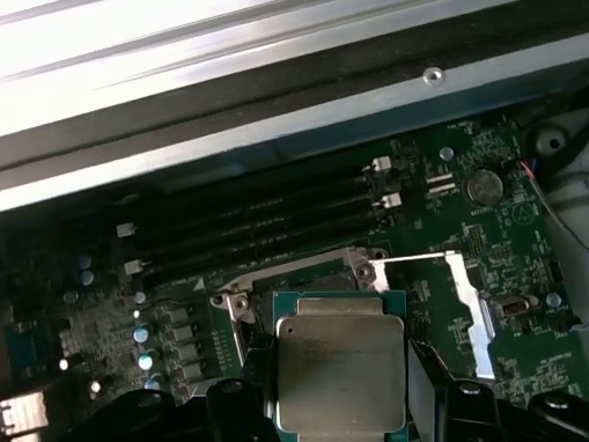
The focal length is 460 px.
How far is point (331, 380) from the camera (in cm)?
14.4
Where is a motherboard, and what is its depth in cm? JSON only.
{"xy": [147, 291], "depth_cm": 25.6}
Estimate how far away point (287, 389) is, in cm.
14.3
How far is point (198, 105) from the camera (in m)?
0.114
